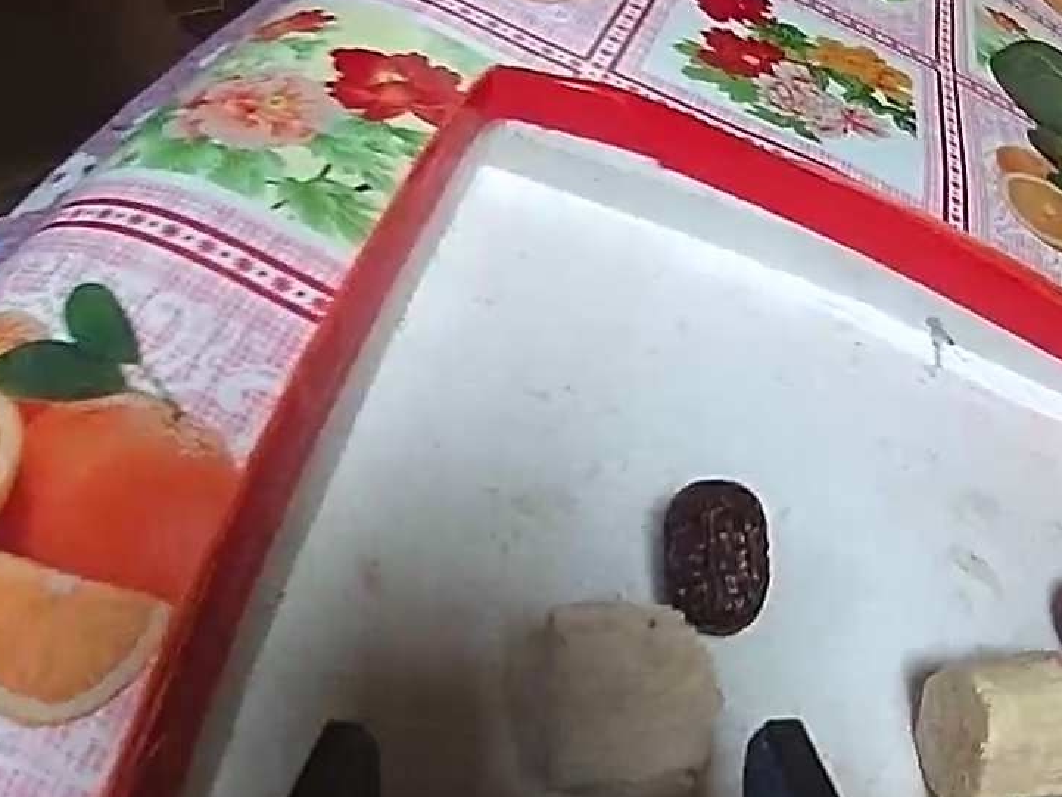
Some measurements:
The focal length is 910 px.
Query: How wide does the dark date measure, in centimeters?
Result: 2.0cm
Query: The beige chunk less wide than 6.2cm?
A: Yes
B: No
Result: A
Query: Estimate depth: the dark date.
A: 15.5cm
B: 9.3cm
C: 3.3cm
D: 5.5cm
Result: A
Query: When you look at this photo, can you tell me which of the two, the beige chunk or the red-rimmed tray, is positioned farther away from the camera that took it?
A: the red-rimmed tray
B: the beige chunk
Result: A
